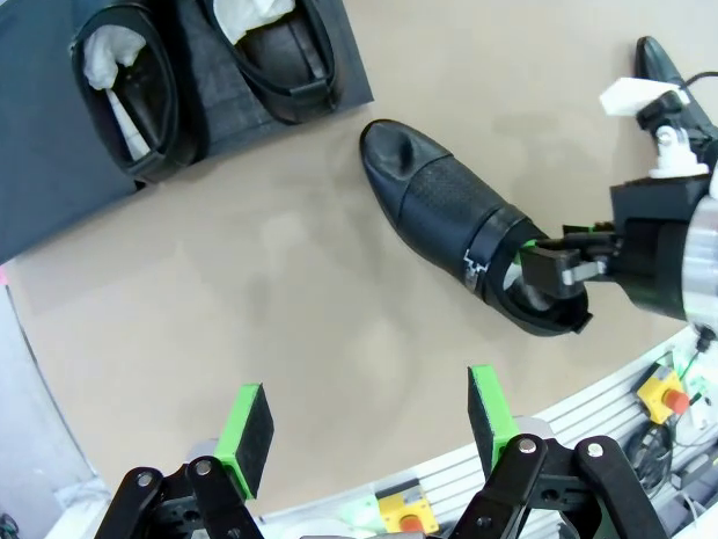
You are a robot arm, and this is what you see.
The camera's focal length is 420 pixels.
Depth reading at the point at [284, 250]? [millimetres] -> around 412 mm
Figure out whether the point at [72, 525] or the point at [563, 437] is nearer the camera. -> the point at [563, 437]
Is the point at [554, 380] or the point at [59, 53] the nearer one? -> the point at [59, 53]
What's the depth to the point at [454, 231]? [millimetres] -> around 362 mm
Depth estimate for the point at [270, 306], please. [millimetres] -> around 417 mm
